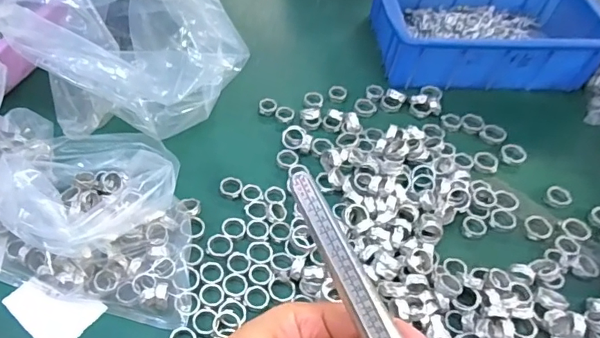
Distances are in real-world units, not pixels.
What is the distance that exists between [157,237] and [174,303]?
61 mm

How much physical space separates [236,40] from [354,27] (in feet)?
0.726

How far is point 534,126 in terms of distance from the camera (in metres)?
0.592

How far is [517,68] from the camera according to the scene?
596mm

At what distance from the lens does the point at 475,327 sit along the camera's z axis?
0.395 m

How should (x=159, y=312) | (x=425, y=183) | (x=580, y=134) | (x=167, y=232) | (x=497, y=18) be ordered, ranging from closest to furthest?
(x=159, y=312) < (x=167, y=232) < (x=425, y=183) < (x=580, y=134) < (x=497, y=18)

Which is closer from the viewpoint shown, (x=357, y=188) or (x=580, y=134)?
(x=357, y=188)

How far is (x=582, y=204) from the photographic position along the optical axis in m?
0.525

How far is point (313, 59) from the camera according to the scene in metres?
0.630

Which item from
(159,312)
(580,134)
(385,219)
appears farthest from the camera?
(580,134)

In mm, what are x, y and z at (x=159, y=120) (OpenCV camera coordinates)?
(-148, -50, 478)

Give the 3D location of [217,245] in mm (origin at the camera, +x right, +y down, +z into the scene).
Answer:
(-77, 70, 425)

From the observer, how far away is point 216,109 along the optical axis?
53.8 cm

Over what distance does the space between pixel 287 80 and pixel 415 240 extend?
26.2 cm

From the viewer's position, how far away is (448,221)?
474mm

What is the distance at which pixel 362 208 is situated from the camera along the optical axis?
45.1 centimetres

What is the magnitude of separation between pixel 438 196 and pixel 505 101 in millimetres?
201

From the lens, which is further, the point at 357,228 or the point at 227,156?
the point at 227,156

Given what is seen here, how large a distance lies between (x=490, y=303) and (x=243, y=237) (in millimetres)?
206

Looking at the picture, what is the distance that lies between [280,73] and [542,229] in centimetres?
32.4

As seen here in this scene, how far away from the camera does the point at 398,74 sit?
59.2 centimetres

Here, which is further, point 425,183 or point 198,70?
point 425,183

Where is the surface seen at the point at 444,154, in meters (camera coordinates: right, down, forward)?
(0.141, -0.013, 0.525)
